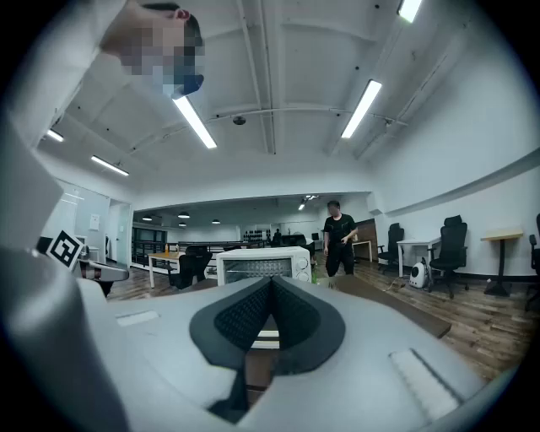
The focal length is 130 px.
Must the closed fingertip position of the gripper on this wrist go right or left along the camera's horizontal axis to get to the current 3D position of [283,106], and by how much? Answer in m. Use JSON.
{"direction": "right", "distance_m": 0.217}

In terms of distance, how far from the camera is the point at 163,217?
4.451m

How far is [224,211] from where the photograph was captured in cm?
450.7

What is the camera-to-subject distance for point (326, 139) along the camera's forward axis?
2.772 meters

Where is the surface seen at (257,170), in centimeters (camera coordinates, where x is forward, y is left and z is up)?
(313.8, 34.8, 110.7)

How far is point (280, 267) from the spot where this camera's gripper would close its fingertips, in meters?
0.496

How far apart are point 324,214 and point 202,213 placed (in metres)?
4.574

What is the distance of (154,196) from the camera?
3.090 meters

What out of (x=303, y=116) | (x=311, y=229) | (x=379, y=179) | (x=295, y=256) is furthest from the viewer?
(x=311, y=229)

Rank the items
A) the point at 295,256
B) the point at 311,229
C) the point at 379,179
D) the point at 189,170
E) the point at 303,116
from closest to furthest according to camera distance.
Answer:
the point at 295,256
the point at 303,116
the point at 379,179
the point at 189,170
the point at 311,229

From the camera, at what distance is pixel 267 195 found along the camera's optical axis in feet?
9.971

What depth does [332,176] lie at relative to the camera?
3.047m

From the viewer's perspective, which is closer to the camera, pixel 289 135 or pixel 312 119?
pixel 312 119

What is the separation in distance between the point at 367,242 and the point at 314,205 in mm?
2265

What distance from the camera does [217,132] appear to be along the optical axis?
243.7 centimetres

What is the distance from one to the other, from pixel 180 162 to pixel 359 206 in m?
5.673

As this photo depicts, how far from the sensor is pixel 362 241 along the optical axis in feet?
12.152

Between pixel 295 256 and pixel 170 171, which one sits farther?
pixel 170 171

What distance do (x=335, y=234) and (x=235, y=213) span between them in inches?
136.10

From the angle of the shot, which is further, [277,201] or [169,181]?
[277,201]

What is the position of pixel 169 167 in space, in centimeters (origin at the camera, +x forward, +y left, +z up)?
(317.0, 314.8, 144.0)

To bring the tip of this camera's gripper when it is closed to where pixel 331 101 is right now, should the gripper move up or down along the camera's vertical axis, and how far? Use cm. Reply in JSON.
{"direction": "up", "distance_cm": 206.2}

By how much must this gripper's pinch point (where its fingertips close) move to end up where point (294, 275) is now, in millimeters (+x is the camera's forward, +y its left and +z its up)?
(402, -107, -209)

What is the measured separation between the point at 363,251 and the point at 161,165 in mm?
7534

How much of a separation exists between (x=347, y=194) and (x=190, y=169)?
14.398 ft

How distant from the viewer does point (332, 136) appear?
2.630 meters

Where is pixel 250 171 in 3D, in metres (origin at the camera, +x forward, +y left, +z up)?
(3.138, 0.543, 1.088)
